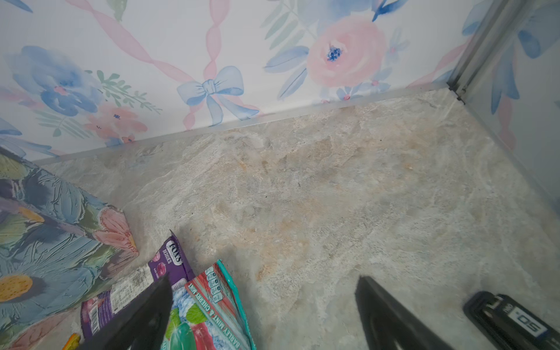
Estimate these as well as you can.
Q: From the wrist camera, does the purple foil packet seen at (103,305) show up left or right of the gripper?
A: Left.
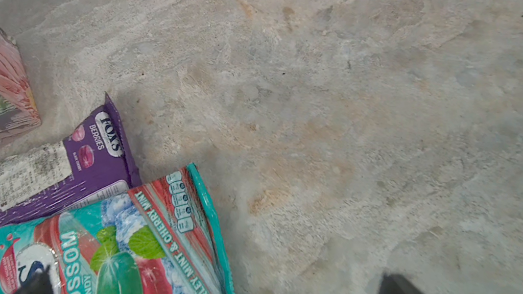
Q: From the wrist camera, does the purple foil packet seen at (75,172) show up left or right of the gripper?
A: Left.
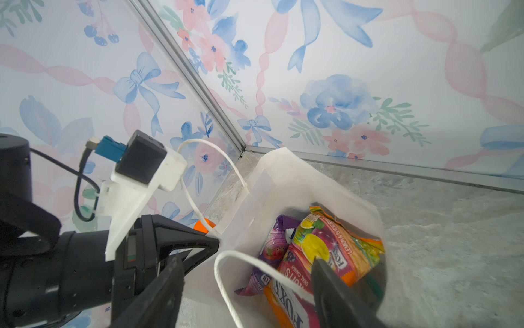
Q: From the wrist camera, does the candy packet seen at (322,239) show up left or right of the gripper?
A: Right.
